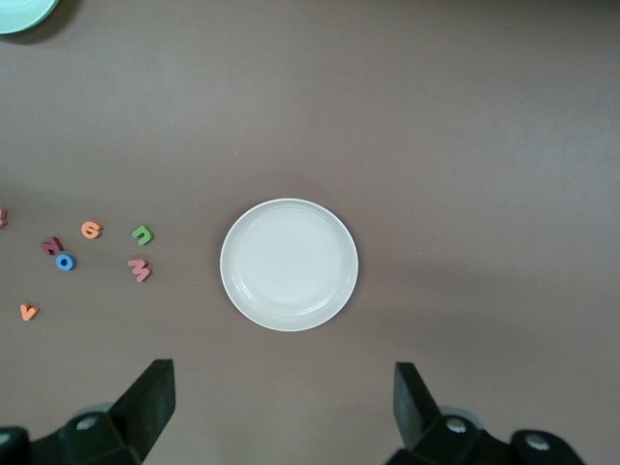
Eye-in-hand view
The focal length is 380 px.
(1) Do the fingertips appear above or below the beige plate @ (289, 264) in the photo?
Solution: Below.
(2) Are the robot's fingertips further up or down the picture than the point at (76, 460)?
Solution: Up.
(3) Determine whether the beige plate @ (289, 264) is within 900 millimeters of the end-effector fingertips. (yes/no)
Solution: Yes.
